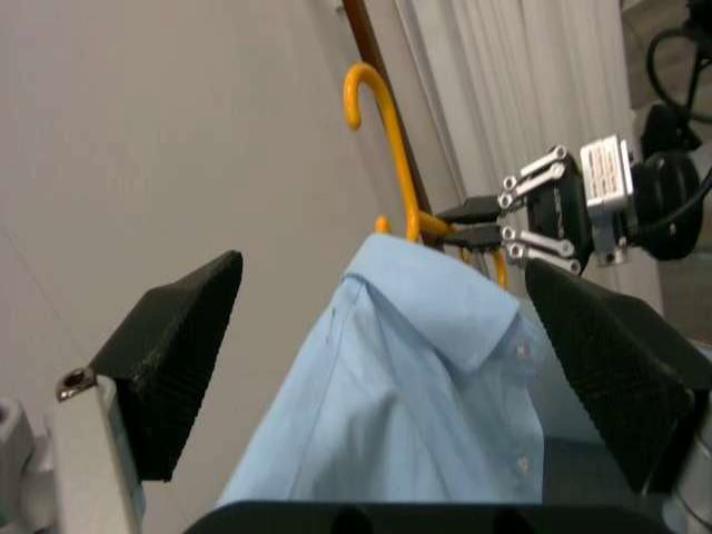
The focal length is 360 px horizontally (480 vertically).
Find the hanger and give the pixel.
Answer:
[385,111]

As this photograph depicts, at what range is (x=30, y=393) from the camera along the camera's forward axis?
0.471 metres

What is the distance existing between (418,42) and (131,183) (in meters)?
0.904

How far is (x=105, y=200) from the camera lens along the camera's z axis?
0.555 m

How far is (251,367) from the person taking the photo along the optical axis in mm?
708

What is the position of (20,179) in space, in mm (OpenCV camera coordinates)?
(-449, -91, 488)

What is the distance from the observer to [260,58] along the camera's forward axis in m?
0.773

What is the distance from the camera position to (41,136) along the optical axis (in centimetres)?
51.0

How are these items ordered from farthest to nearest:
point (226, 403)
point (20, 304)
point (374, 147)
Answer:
point (374, 147) → point (226, 403) → point (20, 304)

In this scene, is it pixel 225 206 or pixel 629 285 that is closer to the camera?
pixel 225 206

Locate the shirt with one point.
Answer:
[422, 378]

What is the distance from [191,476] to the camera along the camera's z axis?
61.3 centimetres

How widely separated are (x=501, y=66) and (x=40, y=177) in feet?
3.555

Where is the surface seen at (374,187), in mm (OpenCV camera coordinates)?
(61, -166, 979)

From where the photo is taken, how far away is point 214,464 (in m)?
0.649

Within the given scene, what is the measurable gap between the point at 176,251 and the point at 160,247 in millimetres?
26

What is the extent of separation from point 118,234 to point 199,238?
0.418ft

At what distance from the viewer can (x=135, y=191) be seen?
585mm

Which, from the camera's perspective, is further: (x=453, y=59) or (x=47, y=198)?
(x=453, y=59)
